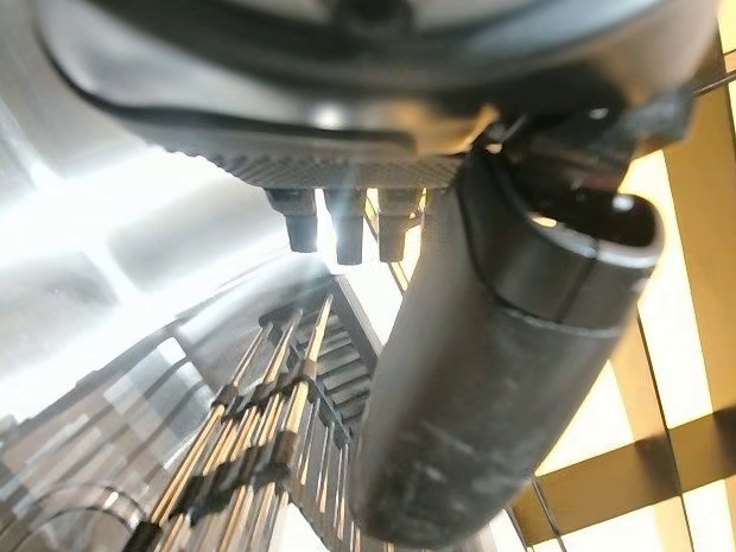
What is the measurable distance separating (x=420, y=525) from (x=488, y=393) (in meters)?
0.040

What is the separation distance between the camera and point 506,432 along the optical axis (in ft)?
0.191

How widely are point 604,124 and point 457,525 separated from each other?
0.078 meters

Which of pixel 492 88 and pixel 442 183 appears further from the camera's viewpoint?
pixel 442 183

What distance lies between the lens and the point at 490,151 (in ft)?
0.177

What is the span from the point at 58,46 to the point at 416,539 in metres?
0.105

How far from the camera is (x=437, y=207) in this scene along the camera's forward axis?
6.2cm

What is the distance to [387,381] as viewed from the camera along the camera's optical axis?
0.073m

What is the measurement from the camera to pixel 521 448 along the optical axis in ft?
0.195

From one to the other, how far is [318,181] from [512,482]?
2.80 inches

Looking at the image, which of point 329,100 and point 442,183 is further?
point 442,183

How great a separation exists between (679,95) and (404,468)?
0.251ft

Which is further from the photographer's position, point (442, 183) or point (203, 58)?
point (442, 183)

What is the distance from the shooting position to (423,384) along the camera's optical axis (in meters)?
0.063

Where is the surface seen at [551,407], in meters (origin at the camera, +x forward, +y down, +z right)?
(0.055, 0.021, 0.029)

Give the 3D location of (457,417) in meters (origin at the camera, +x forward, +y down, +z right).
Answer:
(0.060, 0.024, 0.015)

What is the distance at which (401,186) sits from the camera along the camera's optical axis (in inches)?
3.16

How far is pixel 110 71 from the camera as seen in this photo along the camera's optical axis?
5.0 cm

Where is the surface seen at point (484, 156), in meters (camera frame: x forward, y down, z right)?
(0.053, -0.018, 0.017)

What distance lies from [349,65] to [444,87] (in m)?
0.012

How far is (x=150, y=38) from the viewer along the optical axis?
4.5 centimetres
